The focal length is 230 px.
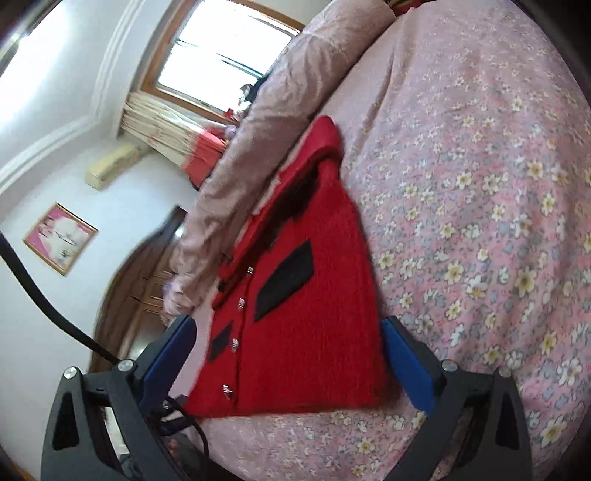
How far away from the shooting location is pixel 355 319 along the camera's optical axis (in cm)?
12.3

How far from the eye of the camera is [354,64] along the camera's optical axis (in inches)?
16.66

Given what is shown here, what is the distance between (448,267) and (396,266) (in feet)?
0.122

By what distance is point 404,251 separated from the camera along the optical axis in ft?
0.410

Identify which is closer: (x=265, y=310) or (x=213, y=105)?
(x=265, y=310)

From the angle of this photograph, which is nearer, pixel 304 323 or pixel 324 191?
pixel 304 323

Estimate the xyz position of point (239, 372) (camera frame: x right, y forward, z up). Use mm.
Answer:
(-57, 246, -145)

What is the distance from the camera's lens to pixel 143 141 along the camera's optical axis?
239.1cm

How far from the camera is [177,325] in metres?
0.092

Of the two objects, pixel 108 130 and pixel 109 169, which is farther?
pixel 108 130

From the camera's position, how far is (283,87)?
1.626ft

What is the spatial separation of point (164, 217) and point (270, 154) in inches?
78.08

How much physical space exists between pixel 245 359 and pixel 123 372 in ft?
0.662

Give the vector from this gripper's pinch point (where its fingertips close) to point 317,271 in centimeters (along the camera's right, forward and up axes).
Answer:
(2.6, 6.0, 2.1)

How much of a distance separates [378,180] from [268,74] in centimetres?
247.2

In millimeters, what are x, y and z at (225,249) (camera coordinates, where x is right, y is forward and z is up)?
(-207, 766, 13)

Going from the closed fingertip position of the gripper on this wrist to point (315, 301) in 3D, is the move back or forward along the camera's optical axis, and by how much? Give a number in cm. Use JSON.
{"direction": "forward", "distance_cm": 4.5}

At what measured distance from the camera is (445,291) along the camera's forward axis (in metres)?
0.090

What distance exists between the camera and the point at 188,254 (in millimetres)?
828

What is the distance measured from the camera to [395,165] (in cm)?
16.2

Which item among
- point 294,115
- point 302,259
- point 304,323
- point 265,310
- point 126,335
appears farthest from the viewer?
point 126,335

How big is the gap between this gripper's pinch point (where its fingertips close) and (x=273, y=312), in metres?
0.110

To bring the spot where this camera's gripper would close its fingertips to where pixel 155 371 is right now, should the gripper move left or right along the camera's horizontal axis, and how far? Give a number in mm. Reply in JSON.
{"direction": "left", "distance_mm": 50}

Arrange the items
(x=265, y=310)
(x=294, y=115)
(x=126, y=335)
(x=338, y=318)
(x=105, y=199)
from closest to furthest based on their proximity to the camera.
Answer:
(x=338, y=318) → (x=265, y=310) → (x=294, y=115) → (x=126, y=335) → (x=105, y=199)

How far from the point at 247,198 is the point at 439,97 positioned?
0.579 m

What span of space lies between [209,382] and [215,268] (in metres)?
0.539

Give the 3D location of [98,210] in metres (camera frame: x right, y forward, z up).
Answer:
(-1.850, 1.643, 0.421)
